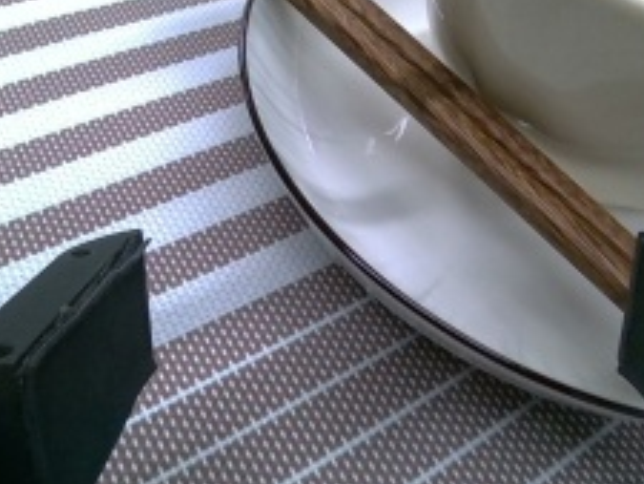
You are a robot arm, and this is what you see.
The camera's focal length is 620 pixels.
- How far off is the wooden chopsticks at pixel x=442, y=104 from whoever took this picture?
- 5 inches
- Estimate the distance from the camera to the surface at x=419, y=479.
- 5 inches
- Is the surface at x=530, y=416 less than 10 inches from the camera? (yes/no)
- yes
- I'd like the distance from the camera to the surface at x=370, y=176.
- 6 inches
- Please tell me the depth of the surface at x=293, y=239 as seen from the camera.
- 6 inches
